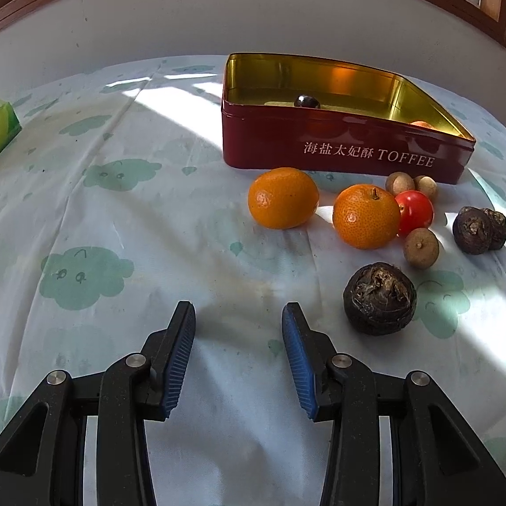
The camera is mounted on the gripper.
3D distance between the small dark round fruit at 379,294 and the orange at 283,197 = 0.071 metres
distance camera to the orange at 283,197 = 0.143 metres
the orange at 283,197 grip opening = 0.040 metres
